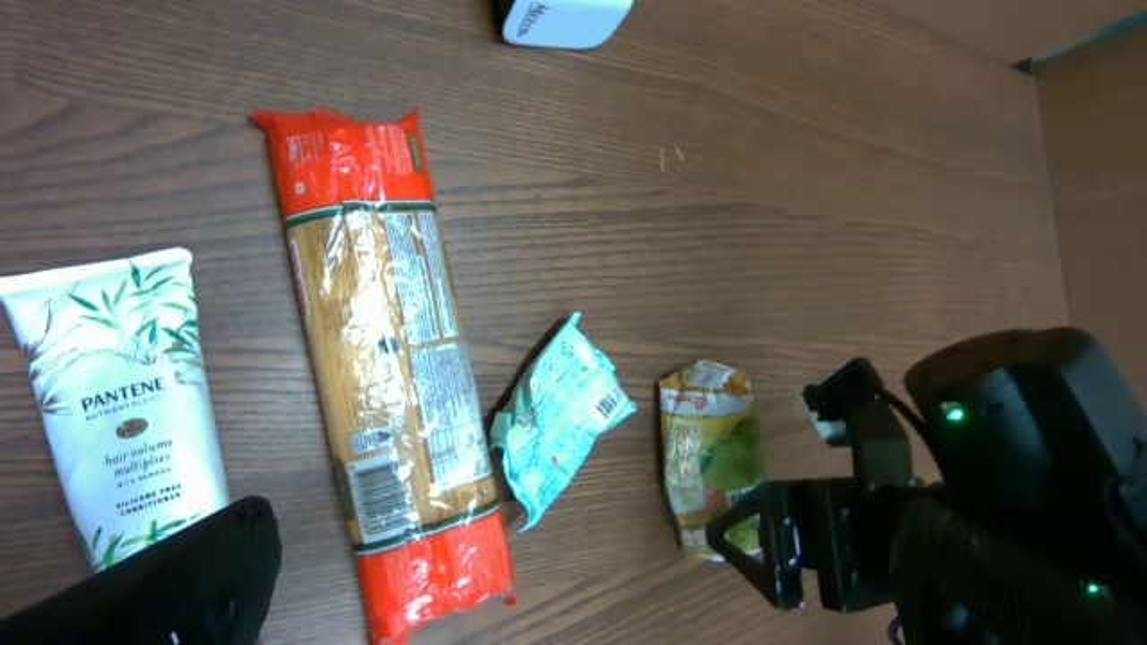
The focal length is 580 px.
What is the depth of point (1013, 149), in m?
0.775
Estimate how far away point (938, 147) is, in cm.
68.1
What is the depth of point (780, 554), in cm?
31.7
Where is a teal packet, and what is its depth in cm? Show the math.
Location: (570, 404)
Edges: (514, 388), (586, 452)
Apparent size = sqrt((586 - 514)**2 + (452 - 388)**2) = 96 px
Actual size ~ 6.4 cm
Distance from the camera = focal length * actual size / apparent size = 580 * 6.4 / 96 = 38.7 cm
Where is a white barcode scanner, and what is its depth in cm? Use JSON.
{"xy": [531, 33], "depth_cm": 40.5}
